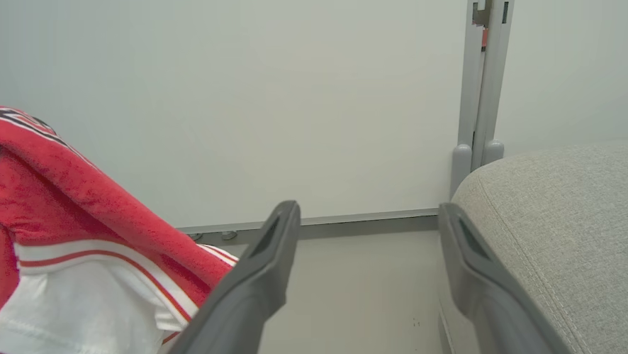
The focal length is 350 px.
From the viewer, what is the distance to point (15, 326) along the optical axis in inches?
7.99

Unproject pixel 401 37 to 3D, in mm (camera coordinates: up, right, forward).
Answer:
(255, 161, 645)

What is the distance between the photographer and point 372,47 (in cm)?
65.8

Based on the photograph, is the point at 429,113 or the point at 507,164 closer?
the point at 507,164

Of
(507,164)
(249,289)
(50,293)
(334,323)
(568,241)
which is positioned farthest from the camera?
(334,323)

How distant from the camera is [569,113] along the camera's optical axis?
0.671m

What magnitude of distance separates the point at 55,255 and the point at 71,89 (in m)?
0.660

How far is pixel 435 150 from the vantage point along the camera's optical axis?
735 mm

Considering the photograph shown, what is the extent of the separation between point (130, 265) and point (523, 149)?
76.0 cm

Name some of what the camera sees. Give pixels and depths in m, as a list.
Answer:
- lifted garment (45, 198): 0.210 m

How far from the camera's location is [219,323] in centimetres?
7.1

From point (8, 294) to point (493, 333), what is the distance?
0.262 meters

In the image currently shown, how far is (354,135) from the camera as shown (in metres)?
0.738

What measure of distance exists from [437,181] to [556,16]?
0.379 m

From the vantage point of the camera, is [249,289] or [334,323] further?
[334,323]

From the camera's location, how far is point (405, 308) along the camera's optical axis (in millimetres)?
663

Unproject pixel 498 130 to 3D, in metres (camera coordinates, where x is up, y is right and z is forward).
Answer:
(0.101, 0.390, 0.705)

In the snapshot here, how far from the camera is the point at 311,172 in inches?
30.94
